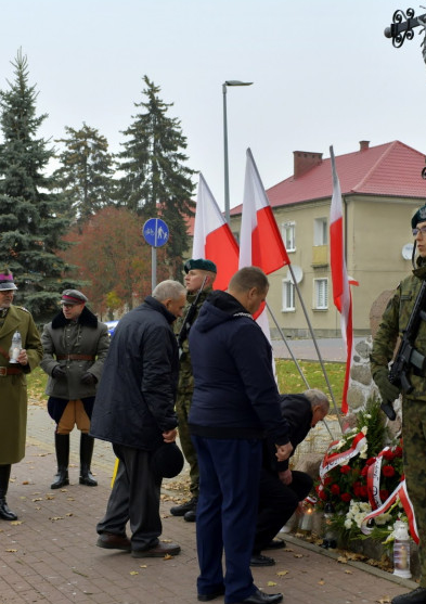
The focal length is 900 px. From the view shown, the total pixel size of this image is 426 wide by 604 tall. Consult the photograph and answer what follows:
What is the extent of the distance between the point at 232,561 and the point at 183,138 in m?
50.9

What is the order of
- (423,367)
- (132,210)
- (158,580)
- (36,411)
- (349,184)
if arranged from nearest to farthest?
(423,367), (158,580), (36,411), (349,184), (132,210)

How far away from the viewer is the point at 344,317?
25.7 ft

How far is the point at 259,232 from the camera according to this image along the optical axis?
847cm

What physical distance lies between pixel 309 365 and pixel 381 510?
15.6 metres

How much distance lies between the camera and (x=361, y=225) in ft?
144

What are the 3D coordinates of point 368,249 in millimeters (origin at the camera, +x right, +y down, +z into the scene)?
(7623, -2560, 44046)

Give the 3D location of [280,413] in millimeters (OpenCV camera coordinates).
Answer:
(397, 659, 5305)

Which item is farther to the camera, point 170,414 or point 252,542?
point 170,414

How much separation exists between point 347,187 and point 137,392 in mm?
40052

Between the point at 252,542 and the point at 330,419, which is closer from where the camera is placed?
the point at 252,542

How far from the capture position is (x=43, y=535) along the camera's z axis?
7.38 meters

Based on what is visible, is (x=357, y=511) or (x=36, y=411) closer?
(x=357, y=511)

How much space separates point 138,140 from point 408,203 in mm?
18143

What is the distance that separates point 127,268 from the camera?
4475 cm

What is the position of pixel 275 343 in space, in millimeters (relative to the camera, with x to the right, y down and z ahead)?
(2722, 1781, 38865)

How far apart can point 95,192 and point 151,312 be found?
5923 centimetres

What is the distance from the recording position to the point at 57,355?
9401mm

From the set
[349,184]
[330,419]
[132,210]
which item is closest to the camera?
[330,419]

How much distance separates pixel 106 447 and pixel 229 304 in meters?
7.46

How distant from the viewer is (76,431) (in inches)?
560

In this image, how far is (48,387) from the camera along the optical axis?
30.9 feet

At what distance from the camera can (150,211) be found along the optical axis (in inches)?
2148
